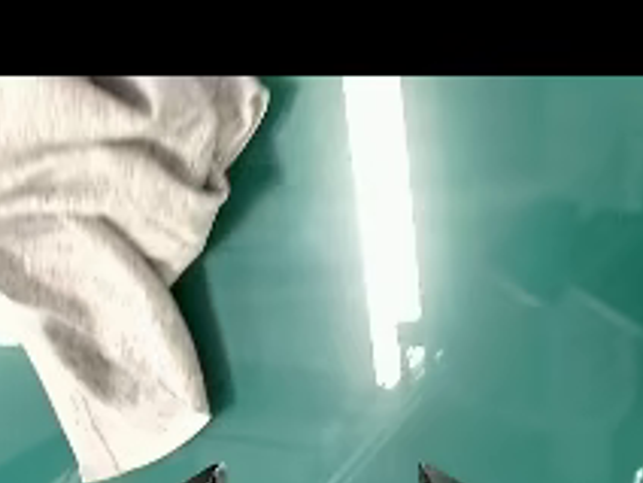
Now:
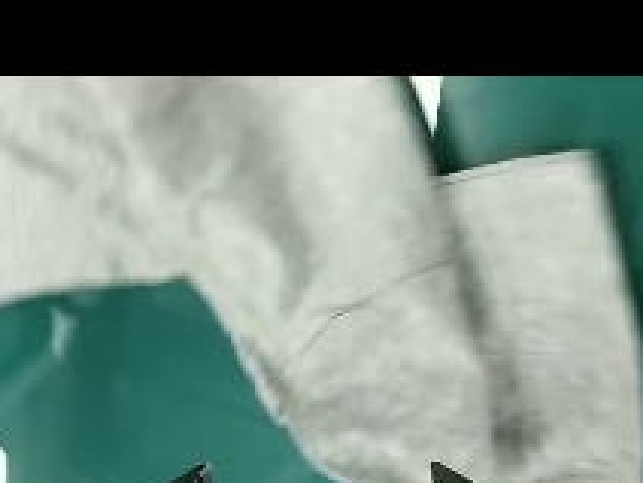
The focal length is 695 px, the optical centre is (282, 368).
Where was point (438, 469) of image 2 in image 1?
on the gripper
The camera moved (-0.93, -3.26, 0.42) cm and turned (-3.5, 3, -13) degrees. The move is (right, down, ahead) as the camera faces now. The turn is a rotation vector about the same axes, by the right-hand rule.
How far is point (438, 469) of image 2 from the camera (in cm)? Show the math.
Match in image 1: it moves with the camera, so can't triangulate
Depth ≈ 19.0 cm
